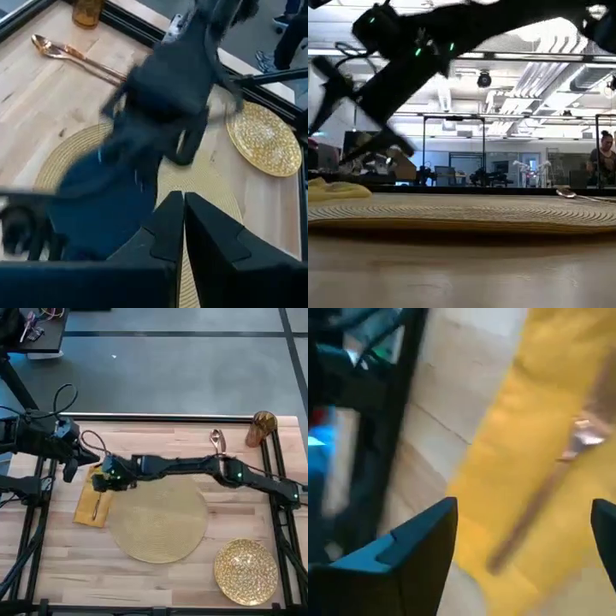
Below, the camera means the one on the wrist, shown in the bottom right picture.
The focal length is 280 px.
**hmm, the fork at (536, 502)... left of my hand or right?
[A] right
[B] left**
A

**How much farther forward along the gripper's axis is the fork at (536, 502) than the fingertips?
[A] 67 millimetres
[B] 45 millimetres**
A

